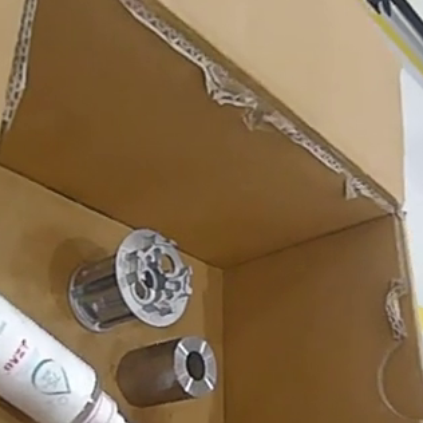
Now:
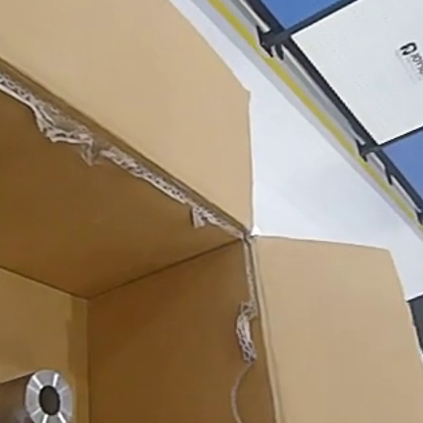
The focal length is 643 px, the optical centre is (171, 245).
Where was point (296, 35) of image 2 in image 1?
out of view
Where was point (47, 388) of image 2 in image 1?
[193, 354]
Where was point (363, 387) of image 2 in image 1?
out of view
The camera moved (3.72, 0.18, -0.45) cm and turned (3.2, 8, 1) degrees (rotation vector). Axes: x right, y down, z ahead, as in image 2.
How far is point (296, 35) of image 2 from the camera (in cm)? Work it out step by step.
Same point in image 1: out of view, so can't triangulate
Estimated depth ≈ 331.3 cm
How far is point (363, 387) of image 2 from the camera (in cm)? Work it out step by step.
Same point in image 1: out of view, so can't triangulate
Estimated depth ≈ 42.2 cm
